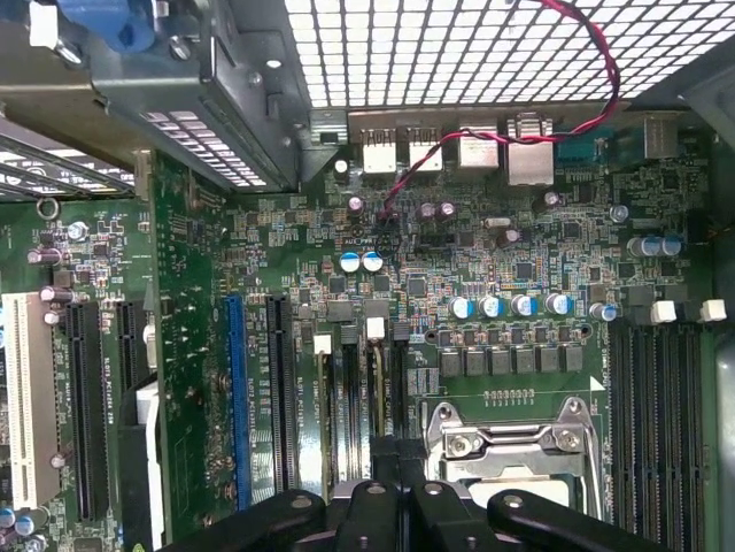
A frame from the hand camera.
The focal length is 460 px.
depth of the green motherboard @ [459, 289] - 19cm.
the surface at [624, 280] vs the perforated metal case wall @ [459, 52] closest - The perforated metal case wall @ [459, 52].
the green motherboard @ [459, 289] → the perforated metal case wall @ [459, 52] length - 10cm.
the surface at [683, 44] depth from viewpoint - 12cm.
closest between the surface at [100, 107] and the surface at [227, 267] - The surface at [100, 107].
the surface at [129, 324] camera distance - 18cm.
